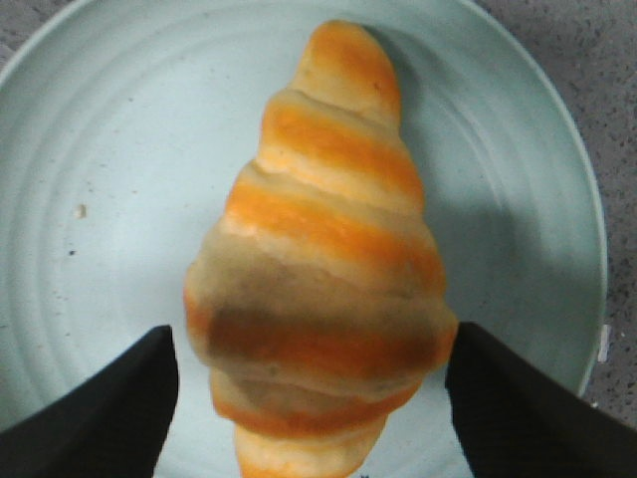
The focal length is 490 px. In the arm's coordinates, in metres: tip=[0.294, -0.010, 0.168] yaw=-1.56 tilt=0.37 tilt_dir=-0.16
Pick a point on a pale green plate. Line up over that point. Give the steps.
Pale green plate: at (133, 99)
Going straight down, the gripper lands at: (325, 361)
Gap right in the picture ~ -0.055 m
Gap up in the picture ~ 0.076 m
Picture right, in the arm's axes = (cos(yaw), sin(yaw)) = (cos(-1.56), sin(-1.56)) = (0.011, -1.000)
Picture up, in the arm's axes = (-sin(yaw), cos(yaw)) = (1.000, 0.011)
Move = gap right * picture right + gap up * picture up = -0.055 * (0.011, -1.000) + 0.076 * (1.000, 0.011) = (0.075, 0.056) m
Target = tip + move = (0.294, -0.010) + (0.075, 0.056) = (0.369, 0.046) m
Length of the move = sqrt(0.075**2 + 0.056**2) = 0.094 m
Lined up to begin with (within 0.02 m)? 0.094 >= 0.02, so no
